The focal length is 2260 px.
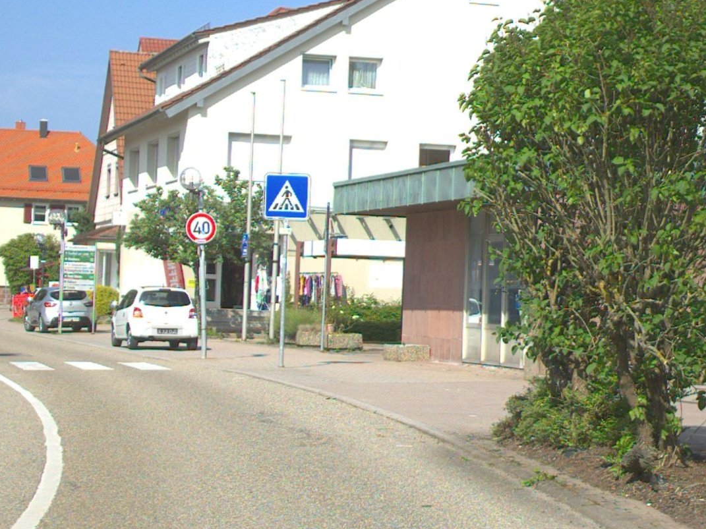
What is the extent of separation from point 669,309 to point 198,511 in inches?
144

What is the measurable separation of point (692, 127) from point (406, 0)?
180ft

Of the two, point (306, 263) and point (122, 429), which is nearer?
point (122, 429)

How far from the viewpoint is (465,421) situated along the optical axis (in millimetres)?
23283

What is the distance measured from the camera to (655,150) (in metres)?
16.1

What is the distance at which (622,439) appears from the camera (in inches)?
651

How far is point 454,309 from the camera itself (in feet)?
143

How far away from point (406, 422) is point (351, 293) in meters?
35.0

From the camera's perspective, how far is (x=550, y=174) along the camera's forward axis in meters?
16.9

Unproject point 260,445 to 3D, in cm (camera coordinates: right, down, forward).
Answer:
(-82, 160, 2019)

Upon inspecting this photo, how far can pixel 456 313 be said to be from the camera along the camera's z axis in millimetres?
43366

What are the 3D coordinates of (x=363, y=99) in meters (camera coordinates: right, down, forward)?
(0.32, -5.00, 69.11)

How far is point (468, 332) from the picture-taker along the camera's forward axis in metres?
42.5

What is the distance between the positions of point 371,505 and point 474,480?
80.8 inches

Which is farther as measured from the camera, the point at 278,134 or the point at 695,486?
the point at 278,134

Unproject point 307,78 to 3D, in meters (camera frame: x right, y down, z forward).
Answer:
(-1.38, -5.60, 68.61)

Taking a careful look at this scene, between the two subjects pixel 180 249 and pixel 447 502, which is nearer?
pixel 447 502

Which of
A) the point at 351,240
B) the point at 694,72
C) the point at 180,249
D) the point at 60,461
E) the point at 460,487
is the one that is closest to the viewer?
the point at 694,72

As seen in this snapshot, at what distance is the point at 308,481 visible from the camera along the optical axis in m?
16.6

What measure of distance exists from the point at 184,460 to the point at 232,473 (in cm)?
146

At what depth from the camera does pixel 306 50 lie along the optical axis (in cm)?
6865

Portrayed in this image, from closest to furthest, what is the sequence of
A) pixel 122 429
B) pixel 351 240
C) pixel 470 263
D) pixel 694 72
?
pixel 694 72 < pixel 122 429 < pixel 470 263 < pixel 351 240

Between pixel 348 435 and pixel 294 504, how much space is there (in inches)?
264
